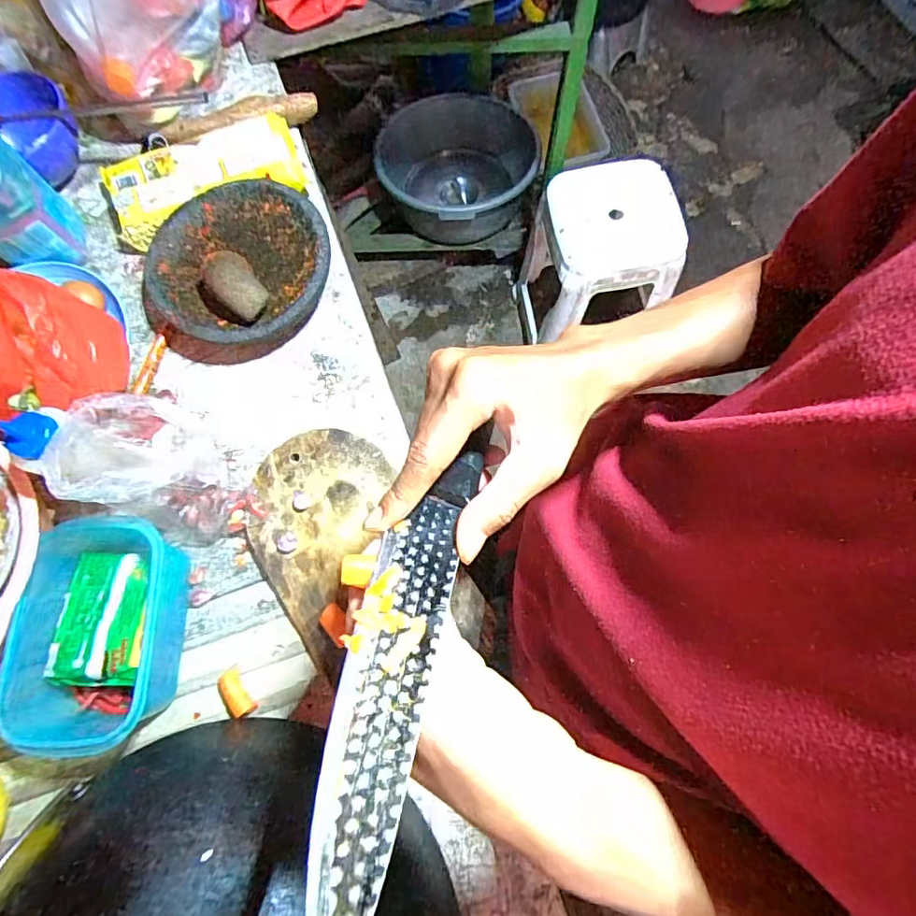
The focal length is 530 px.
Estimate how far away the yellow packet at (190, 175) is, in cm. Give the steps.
Edges: (111, 214), (296, 149)
True size ≈ 24.7 cm
Size in pixels = √((296 - 111)² + (214 - 149)²) = 196 px
Depth = focal length · true size / size in pixels = 530 · 24.7 / 196 = 66.8 cm
